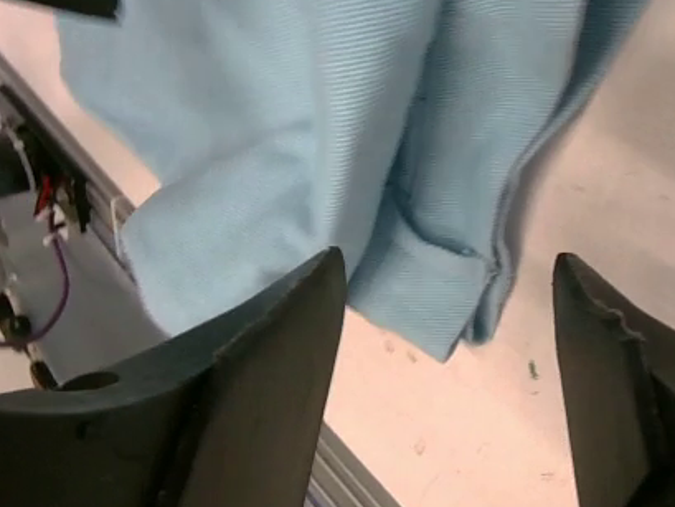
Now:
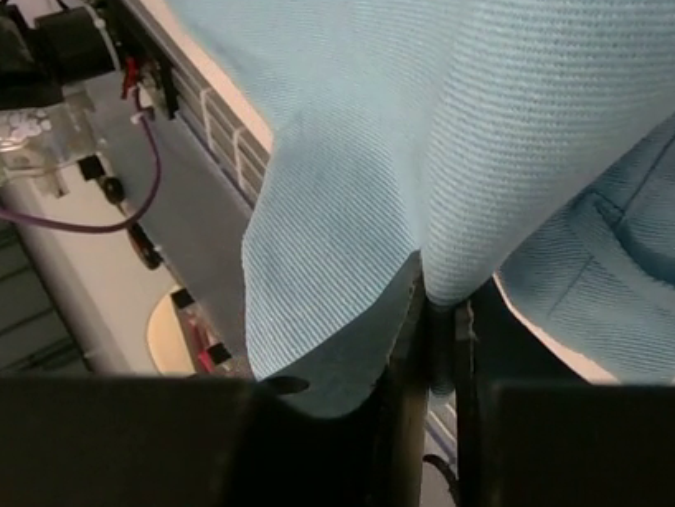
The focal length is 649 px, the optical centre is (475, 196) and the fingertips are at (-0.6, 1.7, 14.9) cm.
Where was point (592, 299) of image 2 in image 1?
[395, 276]
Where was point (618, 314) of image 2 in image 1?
[413, 285]
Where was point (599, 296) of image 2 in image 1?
[399, 272]
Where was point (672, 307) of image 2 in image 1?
[447, 269]
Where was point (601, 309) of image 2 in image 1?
[401, 283]
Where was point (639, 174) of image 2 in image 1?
[412, 161]
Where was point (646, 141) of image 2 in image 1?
[409, 127]
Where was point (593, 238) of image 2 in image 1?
[392, 225]
